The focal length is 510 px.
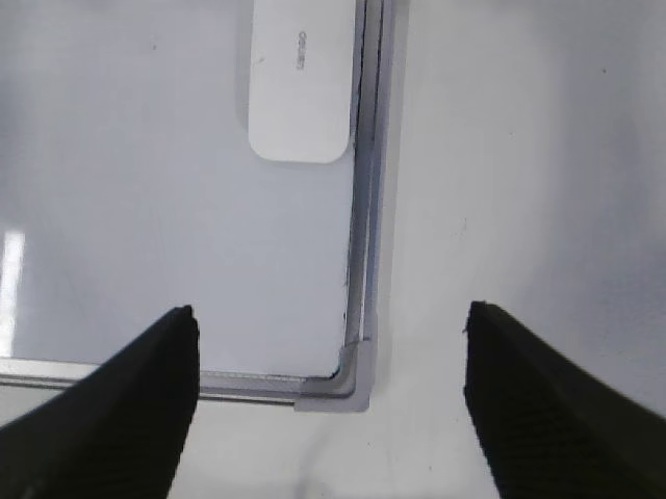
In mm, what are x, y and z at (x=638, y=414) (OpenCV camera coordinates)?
(44, 27, 75)

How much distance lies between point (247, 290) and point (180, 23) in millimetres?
184

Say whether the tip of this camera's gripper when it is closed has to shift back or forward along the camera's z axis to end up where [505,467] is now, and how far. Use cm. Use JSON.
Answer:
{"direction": "back", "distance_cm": 2.2}

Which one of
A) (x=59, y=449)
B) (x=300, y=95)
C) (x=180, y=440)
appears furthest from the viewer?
(x=300, y=95)

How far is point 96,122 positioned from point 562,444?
34.4cm

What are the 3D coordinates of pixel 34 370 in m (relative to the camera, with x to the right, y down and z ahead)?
(-0.194, 0.090, 0.332)

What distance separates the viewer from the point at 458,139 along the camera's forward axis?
340 mm

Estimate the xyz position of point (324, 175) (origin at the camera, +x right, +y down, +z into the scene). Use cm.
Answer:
(-0.7, -3.7, 33.7)

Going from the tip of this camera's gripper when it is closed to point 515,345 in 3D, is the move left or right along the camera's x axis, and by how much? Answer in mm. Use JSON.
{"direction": "right", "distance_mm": 35}

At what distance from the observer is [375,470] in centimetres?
33.6

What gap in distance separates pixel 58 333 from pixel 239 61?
0.702 ft

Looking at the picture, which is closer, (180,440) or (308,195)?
(180,440)

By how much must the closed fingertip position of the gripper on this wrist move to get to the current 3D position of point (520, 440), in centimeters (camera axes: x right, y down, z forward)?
(3.4, 1.2, -3.0)

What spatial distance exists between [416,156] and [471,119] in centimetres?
4.4

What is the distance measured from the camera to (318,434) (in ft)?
1.10

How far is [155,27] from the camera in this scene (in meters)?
0.34

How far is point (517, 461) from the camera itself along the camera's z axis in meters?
0.09

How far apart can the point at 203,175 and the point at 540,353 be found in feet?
0.92

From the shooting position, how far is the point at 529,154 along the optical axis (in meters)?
0.34

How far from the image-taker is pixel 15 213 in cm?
34.0

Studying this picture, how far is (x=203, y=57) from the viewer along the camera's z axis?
0.34 meters

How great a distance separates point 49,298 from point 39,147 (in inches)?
3.96

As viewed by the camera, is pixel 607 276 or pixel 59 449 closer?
pixel 59 449

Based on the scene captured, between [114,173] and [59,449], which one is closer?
[59,449]

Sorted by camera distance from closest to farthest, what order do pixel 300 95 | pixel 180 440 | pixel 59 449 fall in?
pixel 59 449 → pixel 180 440 → pixel 300 95

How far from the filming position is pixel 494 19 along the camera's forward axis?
0.34 metres

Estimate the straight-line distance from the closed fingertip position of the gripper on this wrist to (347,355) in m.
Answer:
0.21
